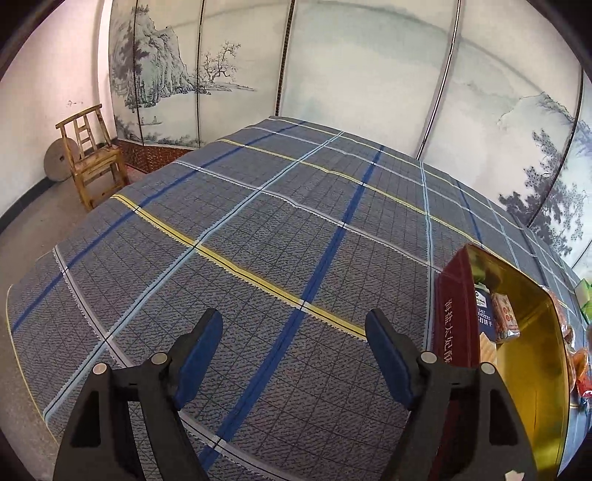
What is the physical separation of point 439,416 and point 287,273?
0.148m

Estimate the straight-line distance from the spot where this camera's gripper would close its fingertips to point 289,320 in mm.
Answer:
24

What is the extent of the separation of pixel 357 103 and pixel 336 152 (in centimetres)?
35.1

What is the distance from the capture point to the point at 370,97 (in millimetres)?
541

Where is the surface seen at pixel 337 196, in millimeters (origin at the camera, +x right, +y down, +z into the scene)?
(53, -68, 272)

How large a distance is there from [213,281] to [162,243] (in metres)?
0.068

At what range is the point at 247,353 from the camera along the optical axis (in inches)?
5.13

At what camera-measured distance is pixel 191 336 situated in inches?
3.24

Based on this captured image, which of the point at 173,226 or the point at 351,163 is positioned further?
the point at 351,163

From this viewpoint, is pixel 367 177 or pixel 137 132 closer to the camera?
pixel 367 177

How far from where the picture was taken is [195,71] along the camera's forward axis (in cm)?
73.8

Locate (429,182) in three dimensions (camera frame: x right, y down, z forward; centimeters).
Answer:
(26.6, -13.7, 37.9)

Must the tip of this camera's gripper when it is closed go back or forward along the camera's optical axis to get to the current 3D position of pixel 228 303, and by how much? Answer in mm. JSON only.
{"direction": "forward", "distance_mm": 22}

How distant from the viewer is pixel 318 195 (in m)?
0.268

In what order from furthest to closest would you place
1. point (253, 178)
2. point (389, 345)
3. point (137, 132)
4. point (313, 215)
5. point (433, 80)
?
point (137, 132)
point (433, 80)
point (253, 178)
point (313, 215)
point (389, 345)

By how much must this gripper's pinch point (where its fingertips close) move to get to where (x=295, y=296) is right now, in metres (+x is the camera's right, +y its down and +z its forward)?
(0.001, -0.002, 0.034)

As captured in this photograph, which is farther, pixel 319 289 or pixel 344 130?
pixel 344 130

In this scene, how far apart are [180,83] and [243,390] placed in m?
1.258

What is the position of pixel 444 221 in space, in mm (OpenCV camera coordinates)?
(222, -45, 282)

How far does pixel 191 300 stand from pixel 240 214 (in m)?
0.106

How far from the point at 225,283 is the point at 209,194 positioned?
12.7 cm

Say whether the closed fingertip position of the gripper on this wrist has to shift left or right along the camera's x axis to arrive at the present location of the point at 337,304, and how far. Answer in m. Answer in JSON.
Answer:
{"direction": "right", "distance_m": 0.032}

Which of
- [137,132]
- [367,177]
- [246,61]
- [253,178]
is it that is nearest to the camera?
[253,178]

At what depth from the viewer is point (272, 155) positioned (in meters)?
0.339

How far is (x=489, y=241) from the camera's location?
273 millimetres

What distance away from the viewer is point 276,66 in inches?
22.93

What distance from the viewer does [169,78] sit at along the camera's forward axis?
781 millimetres
